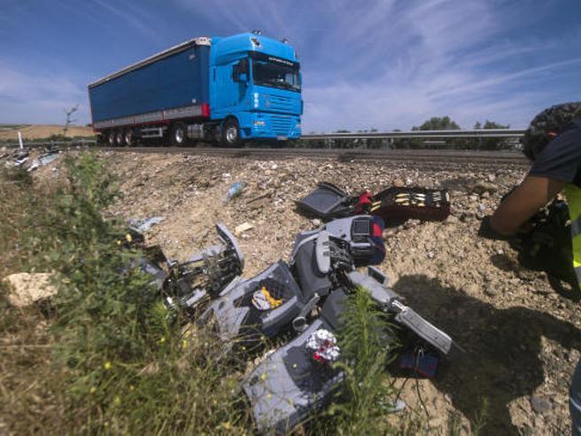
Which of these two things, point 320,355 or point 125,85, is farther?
point 125,85

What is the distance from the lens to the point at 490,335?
2.65 m

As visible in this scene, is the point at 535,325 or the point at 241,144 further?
the point at 241,144

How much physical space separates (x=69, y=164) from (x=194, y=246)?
2674mm

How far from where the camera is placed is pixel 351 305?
187 centimetres

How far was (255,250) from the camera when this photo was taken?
4.00 m

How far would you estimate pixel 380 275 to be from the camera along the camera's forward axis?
2696 mm

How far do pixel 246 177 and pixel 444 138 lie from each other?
7800 mm

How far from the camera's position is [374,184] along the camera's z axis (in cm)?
473

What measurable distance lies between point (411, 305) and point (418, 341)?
0.66 meters

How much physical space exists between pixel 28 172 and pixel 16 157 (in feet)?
20.2

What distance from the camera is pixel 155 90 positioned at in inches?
537

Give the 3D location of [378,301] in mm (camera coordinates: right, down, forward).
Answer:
(602, 569, 2221)

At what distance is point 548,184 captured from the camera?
1467 millimetres

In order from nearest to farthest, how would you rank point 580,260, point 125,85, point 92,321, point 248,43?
point 580,260 < point 92,321 < point 248,43 < point 125,85

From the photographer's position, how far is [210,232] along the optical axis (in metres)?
4.61

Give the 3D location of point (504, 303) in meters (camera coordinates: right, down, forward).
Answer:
(1.85, 0.74, 2.81)

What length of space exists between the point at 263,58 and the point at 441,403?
9.73 metres

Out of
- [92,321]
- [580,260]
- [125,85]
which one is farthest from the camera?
[125,85]

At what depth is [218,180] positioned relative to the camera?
628 centimetres

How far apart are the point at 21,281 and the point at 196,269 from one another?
49.3 inches

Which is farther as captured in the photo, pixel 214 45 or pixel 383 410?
pixel 214 45

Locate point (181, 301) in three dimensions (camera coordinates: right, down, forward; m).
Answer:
(-0.88, 0.68, 2.64)
